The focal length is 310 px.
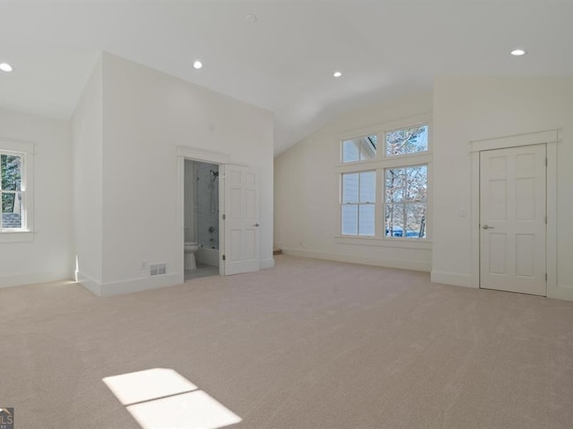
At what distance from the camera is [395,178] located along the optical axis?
22.0 ft

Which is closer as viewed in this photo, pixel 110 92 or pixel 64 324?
pixel 64 324

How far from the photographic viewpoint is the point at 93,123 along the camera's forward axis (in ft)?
13.9

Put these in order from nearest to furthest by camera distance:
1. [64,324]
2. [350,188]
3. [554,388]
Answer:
1. [554,388]
2. [64,324]
3. [350,188]

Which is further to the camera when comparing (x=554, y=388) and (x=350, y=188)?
(x=350, y=188)

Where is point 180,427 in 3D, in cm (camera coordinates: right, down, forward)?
(-54, 108, 156)

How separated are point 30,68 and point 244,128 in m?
3.22

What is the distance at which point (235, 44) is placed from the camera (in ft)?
14.3

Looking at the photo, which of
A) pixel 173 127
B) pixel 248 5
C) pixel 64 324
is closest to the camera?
pixel 64 324

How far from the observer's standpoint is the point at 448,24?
3.62m

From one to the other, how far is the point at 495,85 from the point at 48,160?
22.9ft

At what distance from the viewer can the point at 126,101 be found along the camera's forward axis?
167 inches

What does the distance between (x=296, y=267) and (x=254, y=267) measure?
3.17ft

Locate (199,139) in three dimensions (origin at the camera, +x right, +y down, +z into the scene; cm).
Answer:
(-146, -125, 516)

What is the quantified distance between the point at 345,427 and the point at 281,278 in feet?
12.4

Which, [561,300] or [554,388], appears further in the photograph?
[561,300]

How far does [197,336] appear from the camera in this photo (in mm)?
2737

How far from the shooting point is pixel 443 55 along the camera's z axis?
4485 mm

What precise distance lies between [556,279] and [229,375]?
452 cm

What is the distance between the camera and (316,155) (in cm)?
792

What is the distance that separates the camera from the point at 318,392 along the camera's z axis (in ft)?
6.27

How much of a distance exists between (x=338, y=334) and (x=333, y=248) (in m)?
4.77

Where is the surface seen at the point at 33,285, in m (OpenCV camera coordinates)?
(-3.85, 1.08, 4.62)
